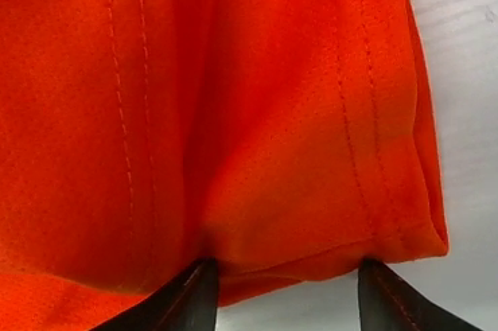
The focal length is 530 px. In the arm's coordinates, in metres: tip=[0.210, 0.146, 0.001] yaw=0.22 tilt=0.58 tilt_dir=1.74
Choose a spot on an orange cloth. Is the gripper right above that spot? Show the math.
Orange cloth: at (127, 77)
Where the gripper would land: (286, 271)
Offset right in the image ≈ -0.030 m
Offset up in the image ≈ 0.056 m
Image right, in the arm's axes = (cos(yaw), sin(yaw)) = (cos(0.22), sin(0.22)) = (0.976, 0.218)
Image up, in the arm's axes = (-sin(yaw), cos(yaw)) = (-0.218, 0.976)
Move = offset right × image right + offset up × image up = -0.030 × (0.976, 0.218) + 0.056 × (-0.218, 0.976) = (-0.041, 0.048) m
New position = tip + move = (0.210, 0.146) + (-0.041, 0.048) = (0.169, 0.194) m
Distance to move = √((-0.041)² + 0.048²) = 0.063 m
Lined up (within 0.02 m)? 0.063 ≥ 0.02, so no
